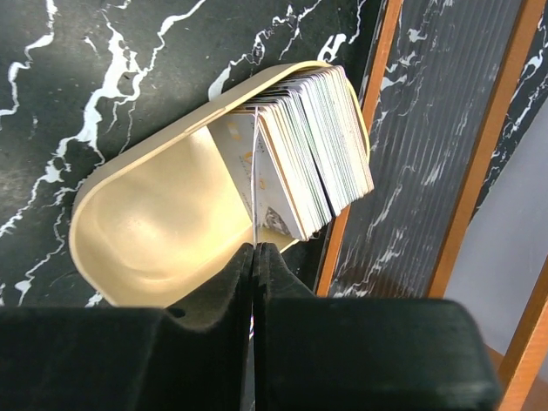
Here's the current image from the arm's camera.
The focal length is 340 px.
Query: So which is further, the spot at x=321, y=260 or the spot at x=141, y=122?
1. the spot at x=321, y=260 2. the spot at x=141, y=122
Result: 1
Query: What distance separates the tan oval dish located at x=142, y=232 from the camera?
1. 103.9 cm 2. 47.4 cm 3. 21.6 cm 4. 9.8 cm
Result: 3
Query: What is the distance between the camera and the spot at x=218, y=251?
1. 24.2 cm 2. 13.1 cm 3. 7.1 cm
Result: 1
Query: Tell me if the spot at x=502, y=162 is beyond 90 cm from the camera.
1. No 2. Yes
Result: 1
Query: Report the point-to-point distance between the spot at x=514, y=60 and the spot at x=502, y=162.
1. 5.4 cm 2. 13.4 cm 3. 8.5 cm
Result: 2
Query: Find the depth of the spot at x=172, y=50.
1. 13.8 cm 2. 19.9 cm
Result: 2
Query: What's the camera's distance to the spot at x=520, y=111?
1. 67.8 cm 2. 40.0 cm
Result: 2
Query: Measure how far the tan oval dish located at x=142, y=232 and the spot at x=141, y=122 are from each other.
1. 6.8 cm 2. 14.5 cm 3. 9.9 cm 4. 4.7 cm
Result: 1
